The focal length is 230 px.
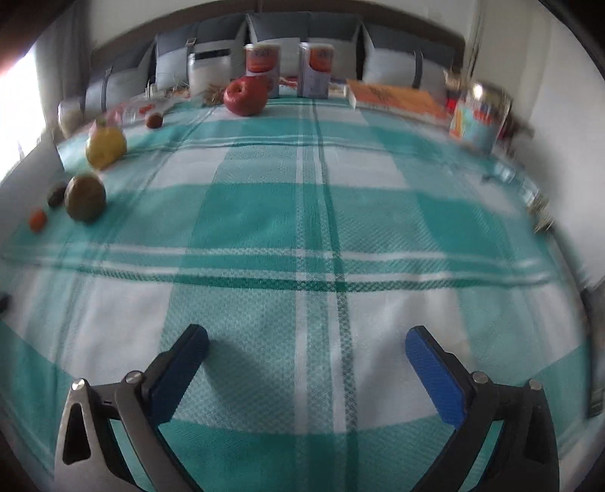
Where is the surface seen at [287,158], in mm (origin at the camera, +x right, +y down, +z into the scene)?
(-17, -98, 209)

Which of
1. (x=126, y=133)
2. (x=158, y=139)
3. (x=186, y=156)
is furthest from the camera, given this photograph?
(x=126, y=133)

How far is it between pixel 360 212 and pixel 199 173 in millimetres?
150

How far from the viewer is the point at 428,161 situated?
0.762ft

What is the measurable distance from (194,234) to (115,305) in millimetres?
74

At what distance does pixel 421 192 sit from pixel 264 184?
140 mm

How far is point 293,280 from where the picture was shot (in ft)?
0.427

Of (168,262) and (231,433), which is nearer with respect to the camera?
(231,433)

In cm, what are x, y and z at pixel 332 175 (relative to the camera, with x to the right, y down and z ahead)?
(2.4, -7.4, 19.4)

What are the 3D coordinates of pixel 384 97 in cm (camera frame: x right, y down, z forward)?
(15.0, -30.7, 34.4)

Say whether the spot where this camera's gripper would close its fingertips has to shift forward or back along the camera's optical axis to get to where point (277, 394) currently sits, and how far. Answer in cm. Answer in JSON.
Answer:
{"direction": "back", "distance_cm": 3.6}

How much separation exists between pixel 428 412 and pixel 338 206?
148mm

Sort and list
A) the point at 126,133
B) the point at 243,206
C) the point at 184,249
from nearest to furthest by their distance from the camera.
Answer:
the point at 184,249, the point at 243,206, the point at 126,133

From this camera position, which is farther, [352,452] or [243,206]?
[243,206]

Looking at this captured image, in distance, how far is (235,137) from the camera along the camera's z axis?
240mm

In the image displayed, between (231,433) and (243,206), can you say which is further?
(243,206)

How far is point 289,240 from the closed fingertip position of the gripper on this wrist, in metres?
0.053

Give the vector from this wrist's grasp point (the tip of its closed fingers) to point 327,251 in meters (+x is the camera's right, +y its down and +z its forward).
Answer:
(0.012, -0.042, 0.014)

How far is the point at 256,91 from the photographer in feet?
0.851

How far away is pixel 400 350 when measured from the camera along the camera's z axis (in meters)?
0.107

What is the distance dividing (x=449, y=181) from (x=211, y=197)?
0.238 metres

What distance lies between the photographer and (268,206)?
166 mm

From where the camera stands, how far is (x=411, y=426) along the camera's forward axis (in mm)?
83

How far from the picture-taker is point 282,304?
4.76 inches

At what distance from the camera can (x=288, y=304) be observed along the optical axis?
0.398ft

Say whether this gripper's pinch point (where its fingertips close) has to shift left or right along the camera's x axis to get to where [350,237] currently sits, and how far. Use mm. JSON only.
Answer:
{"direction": "right", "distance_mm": 28}

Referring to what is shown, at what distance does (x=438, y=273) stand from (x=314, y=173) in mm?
131
